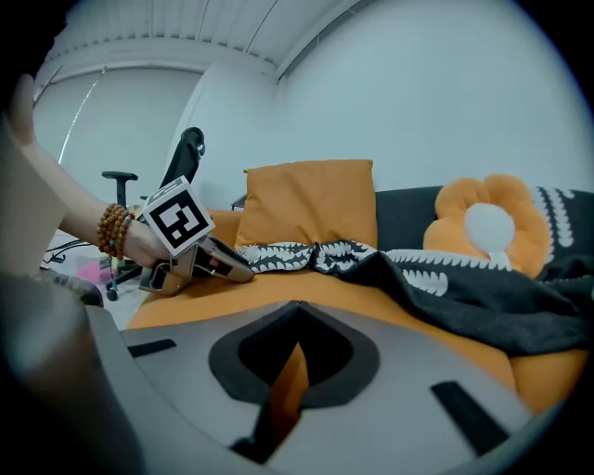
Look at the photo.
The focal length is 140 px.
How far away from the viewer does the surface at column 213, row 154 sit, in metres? That's 1.14 metres.
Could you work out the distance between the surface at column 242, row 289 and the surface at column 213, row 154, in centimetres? They're about 148 centimetres apart.
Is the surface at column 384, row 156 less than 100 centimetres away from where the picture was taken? Yes.
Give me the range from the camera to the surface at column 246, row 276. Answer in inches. 9 inches.
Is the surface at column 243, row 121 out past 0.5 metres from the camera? Yes.
